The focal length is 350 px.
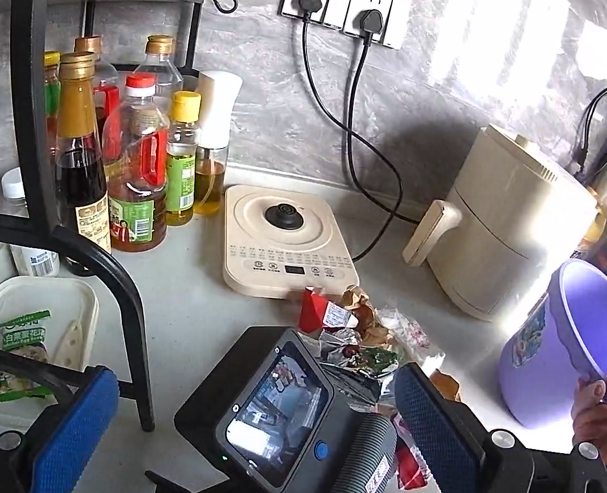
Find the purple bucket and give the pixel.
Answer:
(580, 344)

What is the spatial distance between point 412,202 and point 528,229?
0.845 ft

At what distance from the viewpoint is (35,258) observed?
0.947 ft

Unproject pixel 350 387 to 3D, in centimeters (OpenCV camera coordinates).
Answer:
(4.3, 12.0, 28.4)

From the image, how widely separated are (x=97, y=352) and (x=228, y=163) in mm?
359

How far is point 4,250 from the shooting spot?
0.281 metres

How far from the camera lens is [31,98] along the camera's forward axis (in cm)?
8.5

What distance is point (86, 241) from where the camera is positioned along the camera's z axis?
0.131 meters

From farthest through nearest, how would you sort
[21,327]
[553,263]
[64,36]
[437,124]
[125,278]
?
1. [437,124]
2. [553,263]
3. [64,36]
4. [21,327]
5. [125,278]

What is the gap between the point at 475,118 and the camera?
52.9 cm

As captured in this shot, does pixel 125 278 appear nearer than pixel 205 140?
Yes

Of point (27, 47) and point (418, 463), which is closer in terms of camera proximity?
point (27, 47)

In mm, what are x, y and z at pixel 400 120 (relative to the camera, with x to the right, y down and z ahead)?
(159, -202, 526)

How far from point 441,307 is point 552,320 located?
0.593 feet

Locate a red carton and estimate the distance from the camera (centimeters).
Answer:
(318,310), 36.2 centimeters

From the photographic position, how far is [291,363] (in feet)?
0.618

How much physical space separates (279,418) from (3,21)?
0.416m

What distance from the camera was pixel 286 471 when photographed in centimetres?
15.2

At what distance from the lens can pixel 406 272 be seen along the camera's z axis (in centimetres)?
53.1
